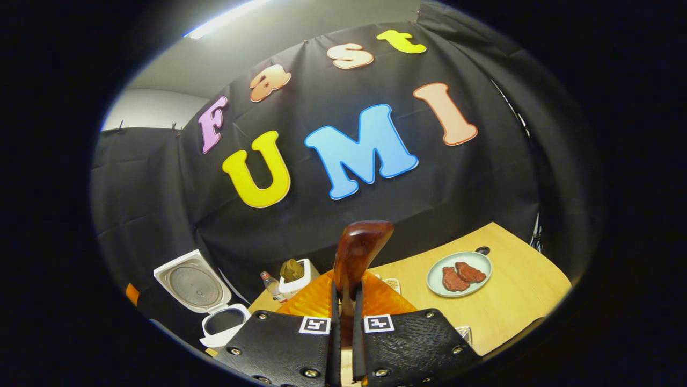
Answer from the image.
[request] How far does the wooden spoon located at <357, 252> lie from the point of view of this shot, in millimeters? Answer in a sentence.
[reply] The z-distance from the camera to the wooden spoon located at <357, 252> is 87 mm.
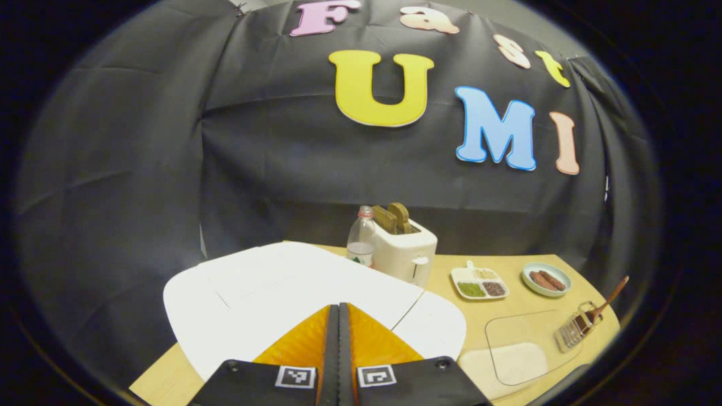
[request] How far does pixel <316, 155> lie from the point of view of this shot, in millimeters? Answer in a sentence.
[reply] The z-distance from the camera to pixel <316, 155> is 675 mm.
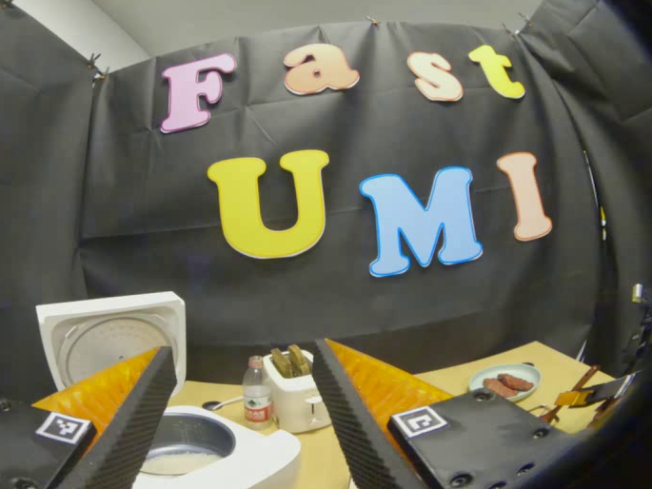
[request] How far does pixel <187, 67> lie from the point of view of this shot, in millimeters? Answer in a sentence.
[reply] The z-distance from the camera to pixel <187, 67> is 915 mm.
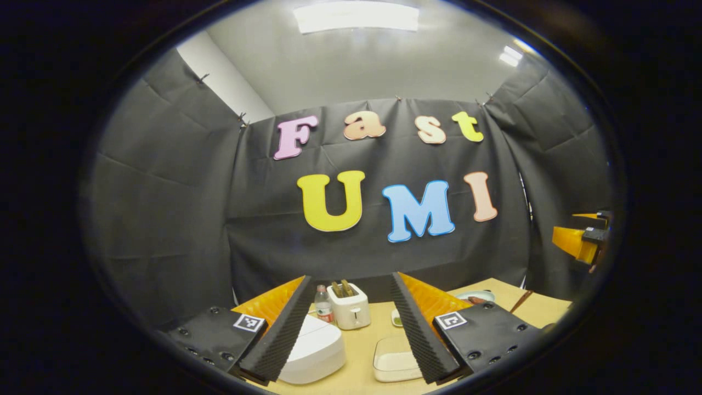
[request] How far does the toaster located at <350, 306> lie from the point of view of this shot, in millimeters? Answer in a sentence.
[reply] The z-distance from the camera to the toaster located at <350, 306> is 532 mm.
